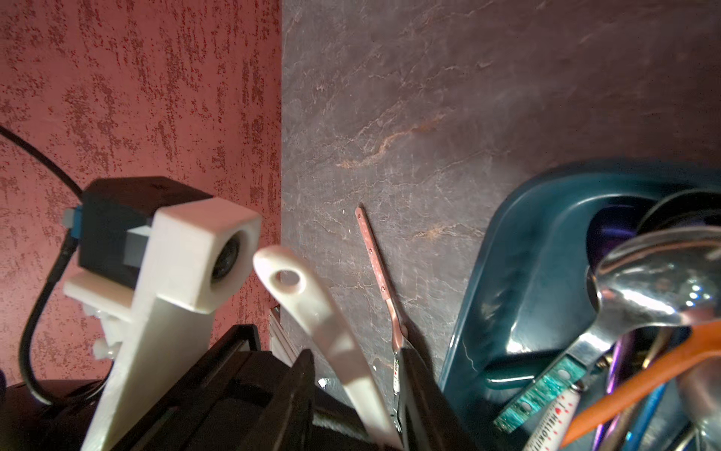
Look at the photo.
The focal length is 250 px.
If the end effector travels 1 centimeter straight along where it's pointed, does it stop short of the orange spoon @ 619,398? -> Yes.
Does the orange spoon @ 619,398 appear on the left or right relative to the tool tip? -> Right.
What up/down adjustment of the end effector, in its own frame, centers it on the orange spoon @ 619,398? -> Down 54 mm.
